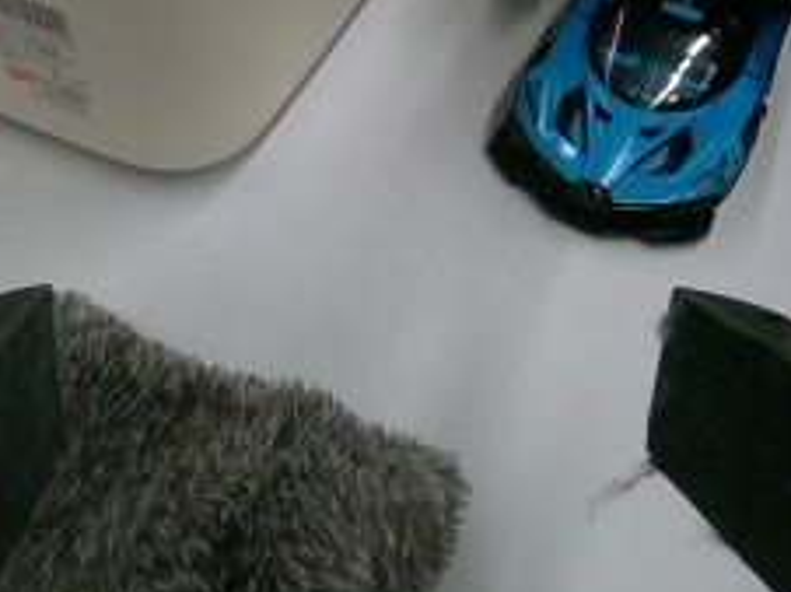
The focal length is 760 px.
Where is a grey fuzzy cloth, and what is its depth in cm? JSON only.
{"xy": [232, 558], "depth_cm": 13.9}
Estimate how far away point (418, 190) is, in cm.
23.0
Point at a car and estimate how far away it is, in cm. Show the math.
Position in the image: (621, 141)
Opposite edges: (567, 5), (766, 94)
Size in the image = √((766 - 567)² + (94 - 5)²) = 218 px
Actual size ≈ 6.4 cm
Distance from the camera = focal length × actual size / size in the image = 760 × 6.4 / 218 = 22.3 cm
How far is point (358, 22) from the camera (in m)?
0.27
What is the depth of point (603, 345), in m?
0.20
